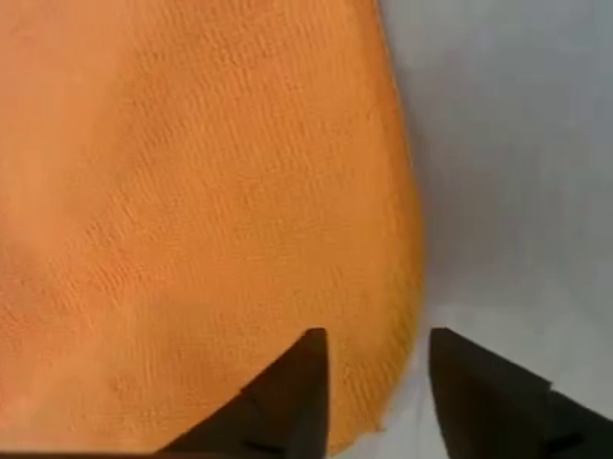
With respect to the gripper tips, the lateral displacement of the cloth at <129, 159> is 0.068 m left.
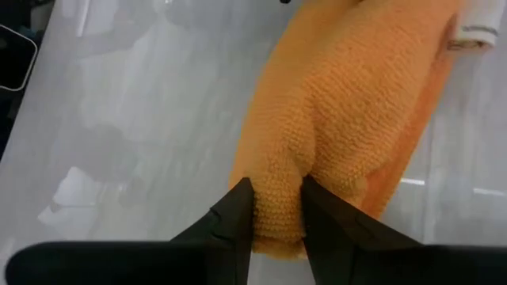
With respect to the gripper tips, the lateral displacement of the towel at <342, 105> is 0.022 m right.
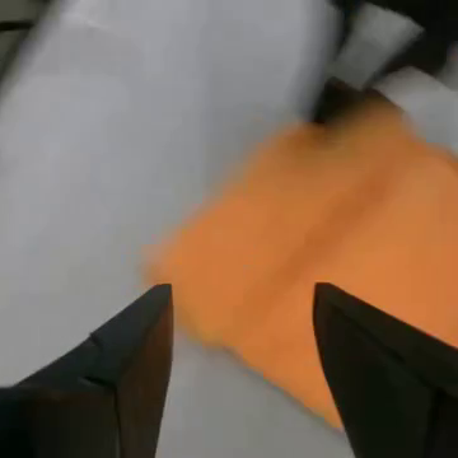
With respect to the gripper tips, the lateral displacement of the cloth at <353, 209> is 0.066 m right.
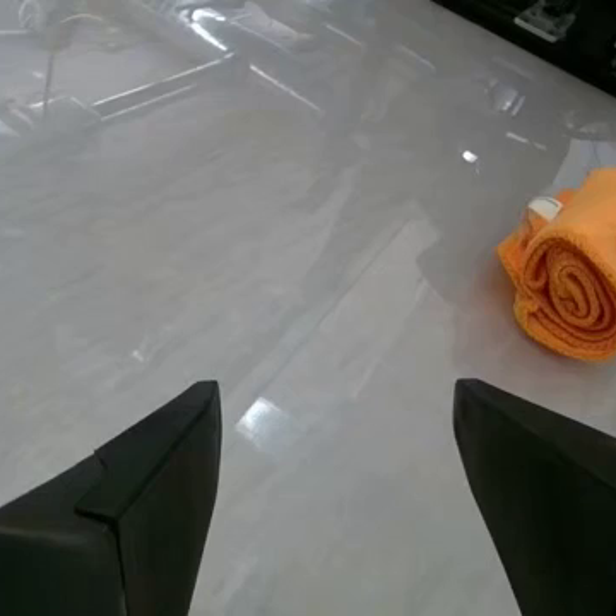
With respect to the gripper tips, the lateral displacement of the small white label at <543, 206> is 0.114 m right.
